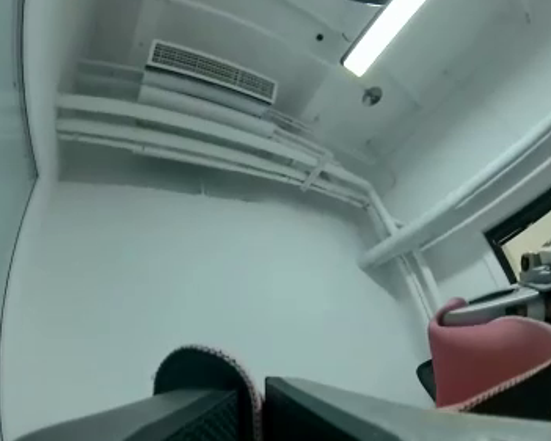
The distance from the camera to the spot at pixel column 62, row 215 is 44.7in.
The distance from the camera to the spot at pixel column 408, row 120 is 99.7in.
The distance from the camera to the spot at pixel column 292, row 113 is 88.8in.
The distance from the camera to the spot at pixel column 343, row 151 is 99.7in.
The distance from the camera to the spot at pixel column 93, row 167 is 58.5in.
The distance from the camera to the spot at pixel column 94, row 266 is 42.4in.
